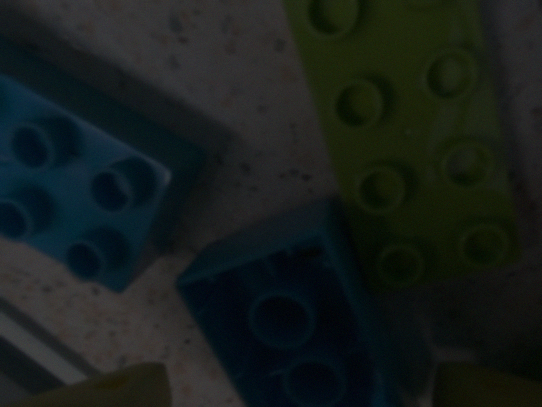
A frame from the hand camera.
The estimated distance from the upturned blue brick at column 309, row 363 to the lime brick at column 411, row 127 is 5.7 cm.
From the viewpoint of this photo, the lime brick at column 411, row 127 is 7.6 cm away.
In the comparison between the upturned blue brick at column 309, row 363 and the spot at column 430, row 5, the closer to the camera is the spot at column 430, row 5.
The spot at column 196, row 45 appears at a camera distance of 9.0 cm.
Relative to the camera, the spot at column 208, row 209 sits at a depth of 10.1 cm.
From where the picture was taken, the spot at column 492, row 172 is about 7.5 cm away.
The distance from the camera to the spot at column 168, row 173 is 8.0 cm.
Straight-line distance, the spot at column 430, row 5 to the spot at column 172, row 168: 5.3 cm.
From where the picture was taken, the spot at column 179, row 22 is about 8.9 cm away.
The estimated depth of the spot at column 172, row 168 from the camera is 8.0 cm.
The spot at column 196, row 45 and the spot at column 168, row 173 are 2.9 cm apart.
